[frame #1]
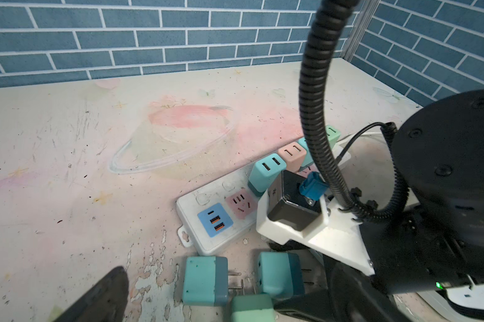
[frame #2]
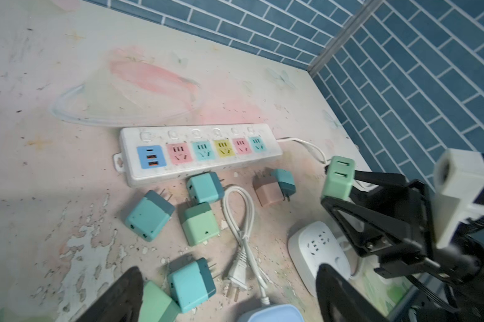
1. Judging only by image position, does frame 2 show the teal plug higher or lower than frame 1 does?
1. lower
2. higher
2. higher
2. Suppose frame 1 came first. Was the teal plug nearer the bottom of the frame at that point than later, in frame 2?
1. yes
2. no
1. yes
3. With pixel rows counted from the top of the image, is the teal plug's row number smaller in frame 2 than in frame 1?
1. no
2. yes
2. yes
